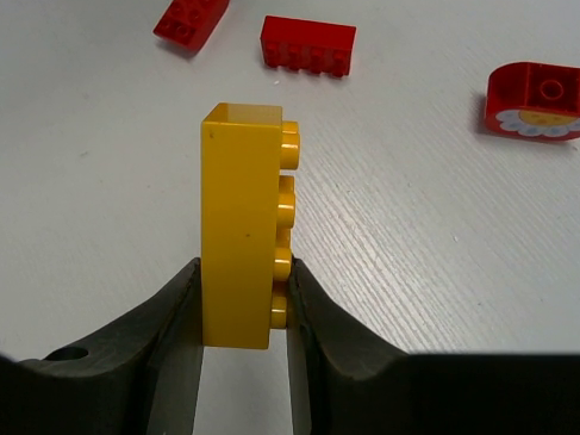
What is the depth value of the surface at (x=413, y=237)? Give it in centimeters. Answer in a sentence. The estimated depth of the surface at (x=413, y=237) from the camera is 31.0 cm.
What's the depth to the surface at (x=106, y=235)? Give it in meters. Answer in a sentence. Seen from the camera, the surface at (x=106, y=235) lies at a depth of 0.321 m.
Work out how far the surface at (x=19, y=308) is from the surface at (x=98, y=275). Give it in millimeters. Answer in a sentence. The distance from the surface at (x=19, y=308) to the surface at (x=98, y=275) is 59 mm.
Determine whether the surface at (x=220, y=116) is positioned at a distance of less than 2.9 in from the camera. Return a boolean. False
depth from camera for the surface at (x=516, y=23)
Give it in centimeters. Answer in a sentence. From the viewpoint of this photo, the surface at (x=516, y=23) is 34.5 cm away.
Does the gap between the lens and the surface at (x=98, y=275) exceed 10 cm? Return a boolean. True
